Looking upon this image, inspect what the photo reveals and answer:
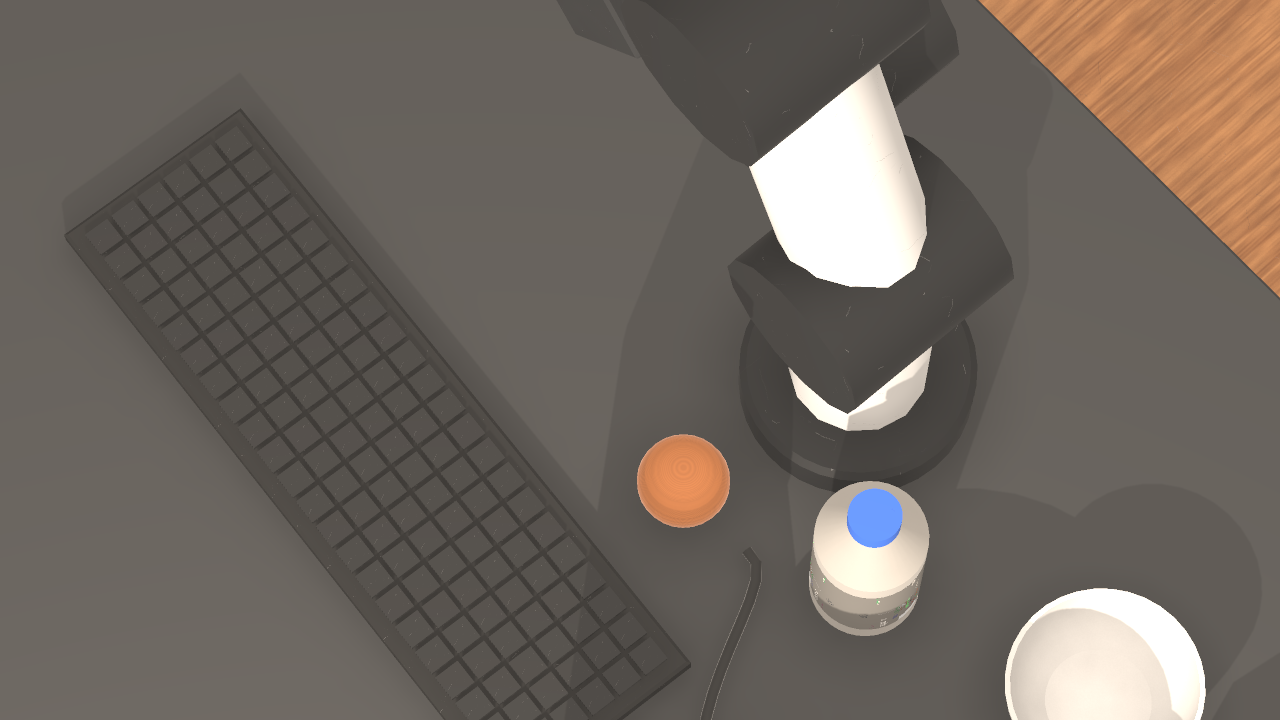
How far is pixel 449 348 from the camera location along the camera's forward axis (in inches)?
94.54

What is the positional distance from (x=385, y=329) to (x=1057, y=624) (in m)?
0.427

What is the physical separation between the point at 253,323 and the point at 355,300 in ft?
0.201

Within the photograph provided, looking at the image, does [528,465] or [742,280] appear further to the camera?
[528,465]

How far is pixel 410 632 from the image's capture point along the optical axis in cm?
233.0

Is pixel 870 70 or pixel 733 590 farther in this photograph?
pixel 733 590

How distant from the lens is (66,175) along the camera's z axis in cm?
243.8

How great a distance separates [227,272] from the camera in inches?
94.47

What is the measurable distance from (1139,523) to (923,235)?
0.296 meters

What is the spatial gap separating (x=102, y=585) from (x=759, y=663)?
15.05 inches

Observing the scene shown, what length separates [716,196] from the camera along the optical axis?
2.430 meters

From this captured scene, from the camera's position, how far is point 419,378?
2.378 metres

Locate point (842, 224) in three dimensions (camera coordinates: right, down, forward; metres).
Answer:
(0.105, -0.070, 2.108)

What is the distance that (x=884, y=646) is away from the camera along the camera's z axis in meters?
2.342

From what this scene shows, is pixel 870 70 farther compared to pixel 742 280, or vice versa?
pixel 742 280

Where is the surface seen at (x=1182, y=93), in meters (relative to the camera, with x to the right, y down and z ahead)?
(0.424, -0.208, 3.186)

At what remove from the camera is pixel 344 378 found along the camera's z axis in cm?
237.8
